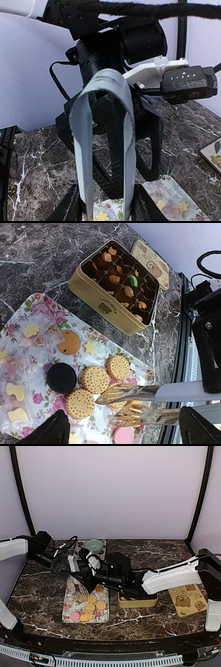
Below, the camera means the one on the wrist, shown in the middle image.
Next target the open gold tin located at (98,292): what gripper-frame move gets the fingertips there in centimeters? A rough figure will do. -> left: 4 centimeters, up: 4 centimeters, forward: 22 centimeters
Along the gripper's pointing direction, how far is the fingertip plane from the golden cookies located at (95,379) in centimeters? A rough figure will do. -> about 13 centimeters
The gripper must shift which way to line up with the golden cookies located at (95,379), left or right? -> left
